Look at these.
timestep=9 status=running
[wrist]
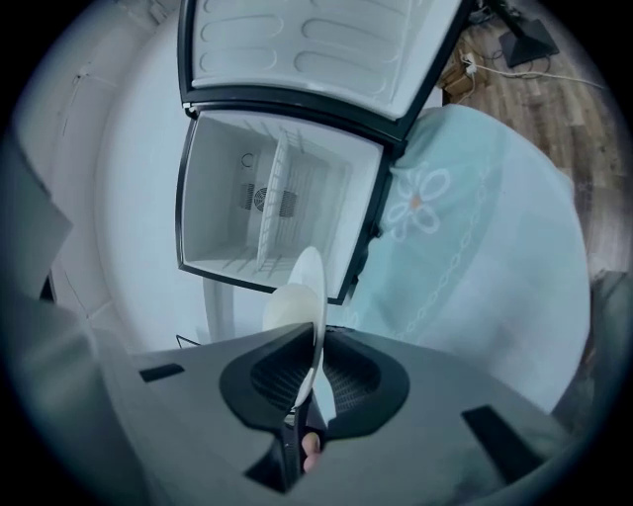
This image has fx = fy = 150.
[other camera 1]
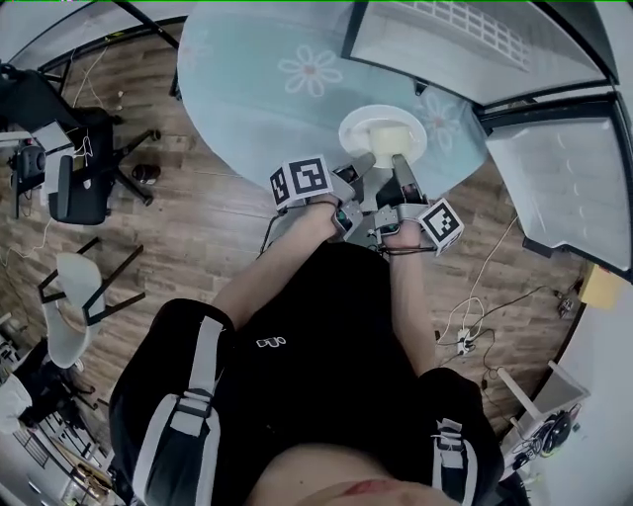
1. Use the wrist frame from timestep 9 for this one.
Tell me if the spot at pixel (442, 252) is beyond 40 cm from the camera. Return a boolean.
false
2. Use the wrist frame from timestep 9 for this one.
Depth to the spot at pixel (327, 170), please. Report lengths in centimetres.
44.3 cm
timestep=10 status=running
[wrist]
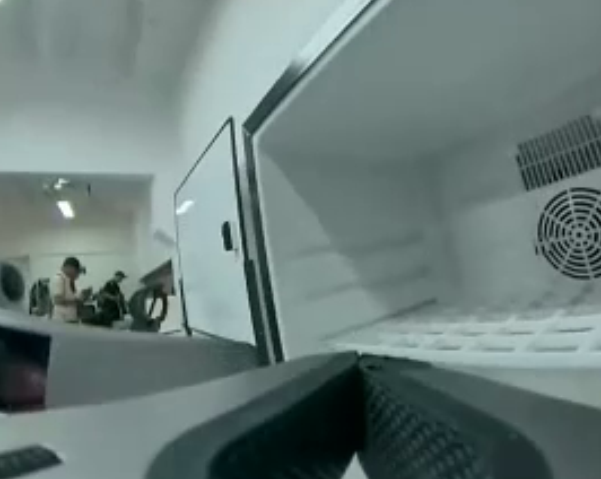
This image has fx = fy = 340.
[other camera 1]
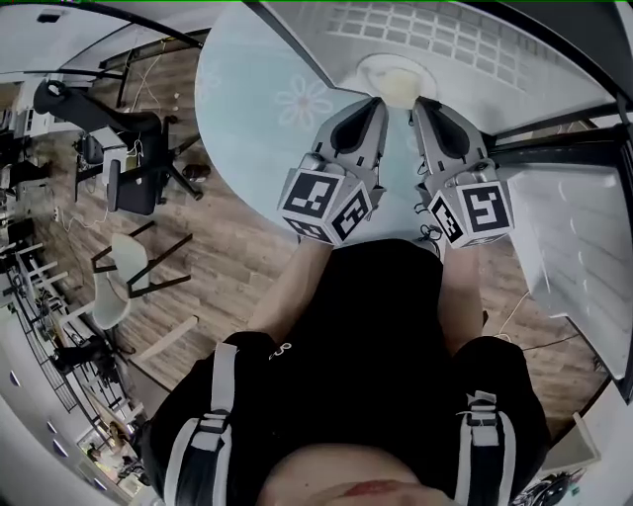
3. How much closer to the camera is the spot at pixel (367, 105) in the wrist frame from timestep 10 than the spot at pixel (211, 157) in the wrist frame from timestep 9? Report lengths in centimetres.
5.2 cm
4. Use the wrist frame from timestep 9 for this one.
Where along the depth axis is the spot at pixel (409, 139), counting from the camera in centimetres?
22.4 cm
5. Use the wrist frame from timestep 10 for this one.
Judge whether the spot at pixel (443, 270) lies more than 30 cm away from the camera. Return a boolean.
true
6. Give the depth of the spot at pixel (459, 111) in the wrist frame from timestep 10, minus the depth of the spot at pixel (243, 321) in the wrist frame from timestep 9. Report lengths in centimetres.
-80.0 cm
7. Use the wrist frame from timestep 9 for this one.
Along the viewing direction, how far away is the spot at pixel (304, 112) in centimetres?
20.5 cm
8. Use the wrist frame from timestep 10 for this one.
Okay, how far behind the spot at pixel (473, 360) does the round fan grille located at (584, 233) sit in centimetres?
5.8 cm
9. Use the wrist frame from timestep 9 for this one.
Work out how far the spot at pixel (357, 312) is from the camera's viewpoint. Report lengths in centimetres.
32.8 cm
